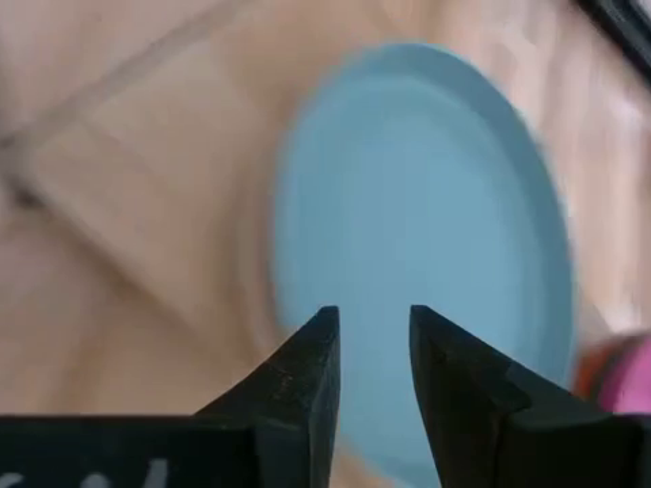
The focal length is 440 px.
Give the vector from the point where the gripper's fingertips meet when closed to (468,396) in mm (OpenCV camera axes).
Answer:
(9, 5, -39)

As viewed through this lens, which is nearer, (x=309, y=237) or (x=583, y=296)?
(x=309, y=237)

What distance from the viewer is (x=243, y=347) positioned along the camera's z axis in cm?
17.1

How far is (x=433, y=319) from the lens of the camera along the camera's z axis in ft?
0.31

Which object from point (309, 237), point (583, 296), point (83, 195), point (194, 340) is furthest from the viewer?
point (583, 296)

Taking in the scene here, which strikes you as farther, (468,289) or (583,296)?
(583,296)

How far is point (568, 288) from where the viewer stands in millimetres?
236

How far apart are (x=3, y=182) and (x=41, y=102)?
3.8cm

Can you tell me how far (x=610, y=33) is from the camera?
19.05 inches

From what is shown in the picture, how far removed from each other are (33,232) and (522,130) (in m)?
0.24

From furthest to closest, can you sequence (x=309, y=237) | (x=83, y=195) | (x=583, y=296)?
1. (x=583, y=296)
2. (x=309, y=237)
3. (x=83, y=195)

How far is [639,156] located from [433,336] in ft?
1.75

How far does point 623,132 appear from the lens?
1.545 ft

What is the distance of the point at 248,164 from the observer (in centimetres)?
18.4

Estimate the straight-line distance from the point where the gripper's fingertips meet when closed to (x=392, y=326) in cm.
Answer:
9.1

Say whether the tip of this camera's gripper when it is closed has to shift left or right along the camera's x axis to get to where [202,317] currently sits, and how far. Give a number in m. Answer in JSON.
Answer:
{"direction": "left", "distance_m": 0.060}

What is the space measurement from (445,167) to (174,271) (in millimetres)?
143

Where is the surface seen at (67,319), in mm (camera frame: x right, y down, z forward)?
(-105, 31, 179)

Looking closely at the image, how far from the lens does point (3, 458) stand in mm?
35

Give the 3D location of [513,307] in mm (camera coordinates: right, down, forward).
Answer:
(103, 35, 236)

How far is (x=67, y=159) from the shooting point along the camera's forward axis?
0.492ft

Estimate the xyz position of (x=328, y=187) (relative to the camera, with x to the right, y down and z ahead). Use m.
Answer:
(0.002, -0.024, 0.185)

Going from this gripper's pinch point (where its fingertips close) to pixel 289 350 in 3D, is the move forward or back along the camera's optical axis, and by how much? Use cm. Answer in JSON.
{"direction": "back", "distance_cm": 3.1}

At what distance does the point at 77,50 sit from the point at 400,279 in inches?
7.00

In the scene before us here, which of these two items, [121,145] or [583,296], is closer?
[121,145]

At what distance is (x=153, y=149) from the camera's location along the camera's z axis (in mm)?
165

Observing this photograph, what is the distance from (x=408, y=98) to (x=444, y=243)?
0.07 metres
